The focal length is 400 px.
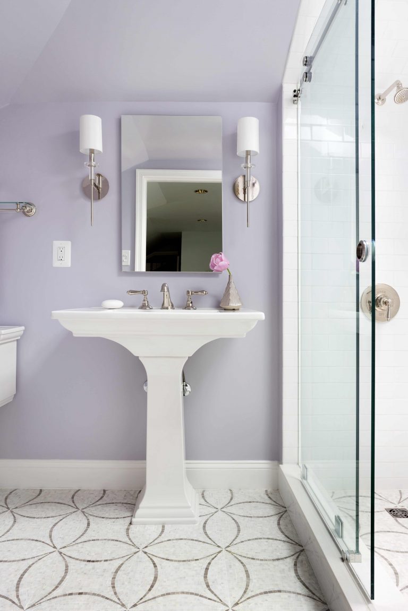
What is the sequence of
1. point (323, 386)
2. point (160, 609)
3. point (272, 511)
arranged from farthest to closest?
point (272, 511) > point (323, 386) > point (160, 609)

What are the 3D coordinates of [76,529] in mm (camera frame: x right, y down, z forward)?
(-502, 880, 1579)

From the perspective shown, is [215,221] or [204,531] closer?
[204,531]

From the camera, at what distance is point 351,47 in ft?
3.79

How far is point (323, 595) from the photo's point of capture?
4.01 ft

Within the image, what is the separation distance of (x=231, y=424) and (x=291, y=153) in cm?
133

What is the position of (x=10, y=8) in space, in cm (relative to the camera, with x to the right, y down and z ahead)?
(-75, -116, 156)

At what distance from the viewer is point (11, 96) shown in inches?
76.3

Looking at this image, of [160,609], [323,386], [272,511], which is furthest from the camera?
[272,511]

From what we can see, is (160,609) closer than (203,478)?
Yes

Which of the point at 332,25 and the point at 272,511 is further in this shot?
the point at 272,511

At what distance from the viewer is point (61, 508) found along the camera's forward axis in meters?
1.76

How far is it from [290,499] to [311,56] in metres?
1.83

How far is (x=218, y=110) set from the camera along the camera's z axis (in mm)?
1978

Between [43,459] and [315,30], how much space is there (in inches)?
88.1

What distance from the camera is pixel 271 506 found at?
1785mm

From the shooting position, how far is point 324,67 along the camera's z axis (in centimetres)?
145

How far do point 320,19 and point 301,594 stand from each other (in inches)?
77.6

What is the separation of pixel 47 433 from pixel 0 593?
0.81 metres

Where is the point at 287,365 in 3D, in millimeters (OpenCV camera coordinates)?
(395, 283, 1897)

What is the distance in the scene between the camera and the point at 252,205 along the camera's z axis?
197 cm

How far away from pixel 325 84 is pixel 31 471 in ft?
6.96

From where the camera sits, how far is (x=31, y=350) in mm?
1988
